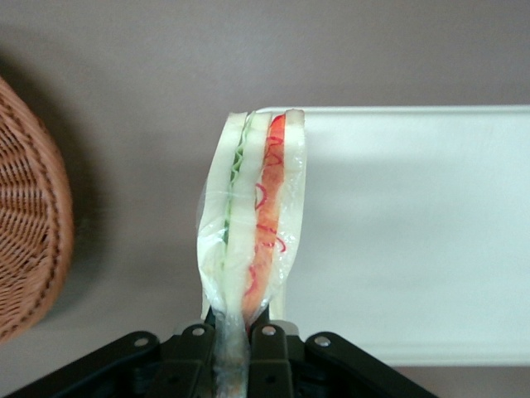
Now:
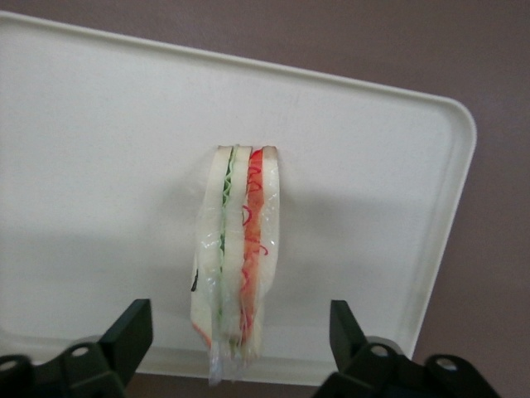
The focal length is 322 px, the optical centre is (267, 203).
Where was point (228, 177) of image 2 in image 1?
moved
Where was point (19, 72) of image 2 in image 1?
hidden
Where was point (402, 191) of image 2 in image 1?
out of view
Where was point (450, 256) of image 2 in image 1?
out of view
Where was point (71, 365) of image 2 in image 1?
on the gripper
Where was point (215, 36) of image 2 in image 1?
[422, 88]
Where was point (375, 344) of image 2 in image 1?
on the gripper
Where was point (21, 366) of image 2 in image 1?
on the gripper
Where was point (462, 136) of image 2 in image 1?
out of view
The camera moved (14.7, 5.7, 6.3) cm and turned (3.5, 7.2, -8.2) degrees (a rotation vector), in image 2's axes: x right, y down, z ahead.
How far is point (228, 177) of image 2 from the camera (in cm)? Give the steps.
Same point in image 1: it moved, so can't triangulate
Depth by eye ≈ 20.7 cm
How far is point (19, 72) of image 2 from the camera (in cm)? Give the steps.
Same point in image 1: hidden, so can't triangulate
Depth by eye ≈ 22.7 cm
